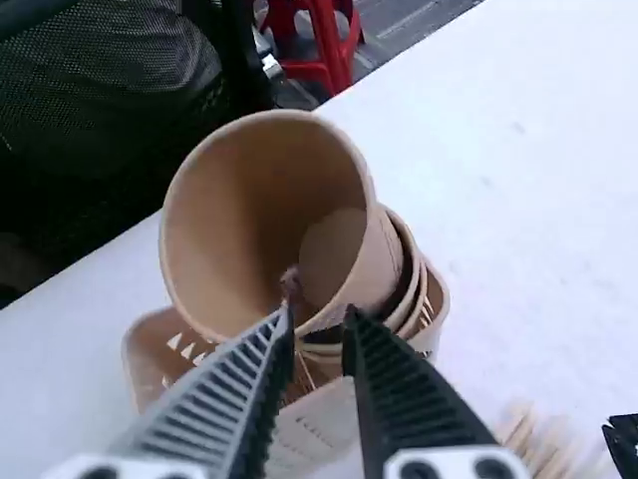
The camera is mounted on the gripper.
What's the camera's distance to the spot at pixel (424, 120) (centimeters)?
43.3 cm.
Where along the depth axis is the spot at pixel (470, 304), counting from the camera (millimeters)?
335 mm.
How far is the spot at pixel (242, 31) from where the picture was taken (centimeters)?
52.1 cm.
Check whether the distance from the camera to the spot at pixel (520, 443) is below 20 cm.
No.
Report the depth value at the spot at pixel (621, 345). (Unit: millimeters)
303 mm.
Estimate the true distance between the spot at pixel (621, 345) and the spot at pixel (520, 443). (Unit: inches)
3.8 in.
